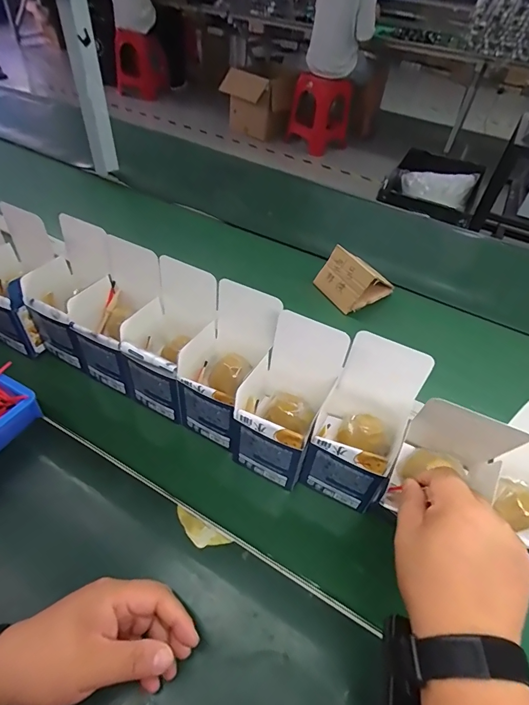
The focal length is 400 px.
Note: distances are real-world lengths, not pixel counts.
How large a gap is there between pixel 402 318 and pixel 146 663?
2.176ft

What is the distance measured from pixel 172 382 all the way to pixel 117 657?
0.827 ft

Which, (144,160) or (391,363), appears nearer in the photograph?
(391,363)

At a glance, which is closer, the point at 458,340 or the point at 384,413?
the point at 384,413

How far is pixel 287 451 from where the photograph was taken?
0.416 metres

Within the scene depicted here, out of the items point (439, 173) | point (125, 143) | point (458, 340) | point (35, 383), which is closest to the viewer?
point (35, 383)

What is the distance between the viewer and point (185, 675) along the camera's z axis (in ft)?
1.133

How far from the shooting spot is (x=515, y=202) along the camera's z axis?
2042 mm

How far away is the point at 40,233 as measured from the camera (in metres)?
0.591

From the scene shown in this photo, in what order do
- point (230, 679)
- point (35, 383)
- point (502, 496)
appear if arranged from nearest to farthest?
point (230, 679), point (502, 496), point (35, 383)

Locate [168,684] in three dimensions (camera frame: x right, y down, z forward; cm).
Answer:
(-8.2, 28.4, 33.9)

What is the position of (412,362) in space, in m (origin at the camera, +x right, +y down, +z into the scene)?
(0.147, 0.010, 0.393)

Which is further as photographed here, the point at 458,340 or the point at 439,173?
the point at 439,173

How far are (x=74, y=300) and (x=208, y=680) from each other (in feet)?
1.386

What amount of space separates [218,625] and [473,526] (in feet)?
0.810

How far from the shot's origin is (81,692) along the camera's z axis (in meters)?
0.280

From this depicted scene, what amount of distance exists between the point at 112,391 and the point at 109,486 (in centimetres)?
13.8

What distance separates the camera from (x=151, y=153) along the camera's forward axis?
1.009 m

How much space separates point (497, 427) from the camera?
32.8 cm

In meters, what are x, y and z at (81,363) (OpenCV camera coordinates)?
(-0.255, 0.015, 0.552)

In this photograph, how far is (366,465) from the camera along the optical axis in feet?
1.328

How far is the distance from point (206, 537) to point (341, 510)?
0.510 feet

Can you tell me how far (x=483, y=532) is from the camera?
275 millimetres
